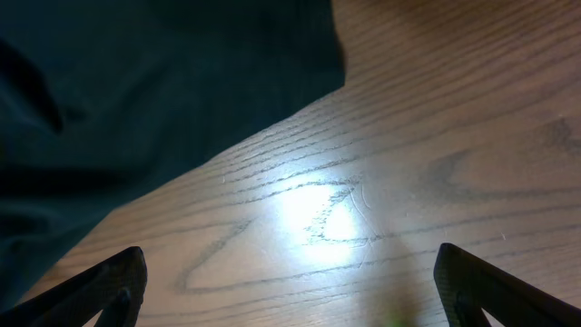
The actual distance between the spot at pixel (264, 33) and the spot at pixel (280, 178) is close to 10cm.
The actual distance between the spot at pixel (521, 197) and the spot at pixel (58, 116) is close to 34cm.
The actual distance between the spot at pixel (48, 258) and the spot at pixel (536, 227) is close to 40cm.
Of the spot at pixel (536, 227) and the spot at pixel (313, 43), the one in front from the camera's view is the spot at pixel (313, 43).
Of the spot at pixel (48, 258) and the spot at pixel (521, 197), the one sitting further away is the spot at pixel (48, 258).
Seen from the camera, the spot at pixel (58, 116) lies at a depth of 22cm.
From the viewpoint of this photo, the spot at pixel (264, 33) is 18cm away.
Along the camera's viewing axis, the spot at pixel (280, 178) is 22cm out.
